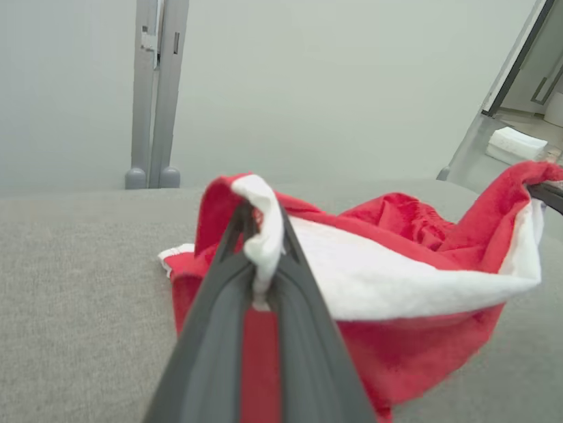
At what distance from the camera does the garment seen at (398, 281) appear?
12.2 cm or so.

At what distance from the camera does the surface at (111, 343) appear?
20.1 cm or so.

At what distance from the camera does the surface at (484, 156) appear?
264.9 cm or so.

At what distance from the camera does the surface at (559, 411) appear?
27.0 cm or so.

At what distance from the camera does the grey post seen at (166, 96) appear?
58.0 cm or so.

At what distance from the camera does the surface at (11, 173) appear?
51.5 cm or so.

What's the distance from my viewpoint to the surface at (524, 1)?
Depth: 90.9 cm.

